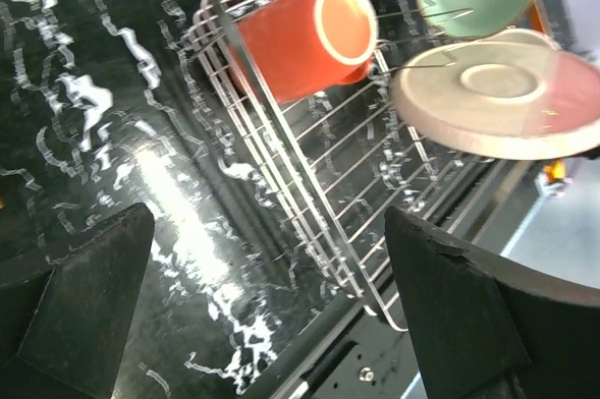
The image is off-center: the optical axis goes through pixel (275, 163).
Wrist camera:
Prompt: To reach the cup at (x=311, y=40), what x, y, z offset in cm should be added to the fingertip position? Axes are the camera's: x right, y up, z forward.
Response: 2.6, 10.1, 11.3

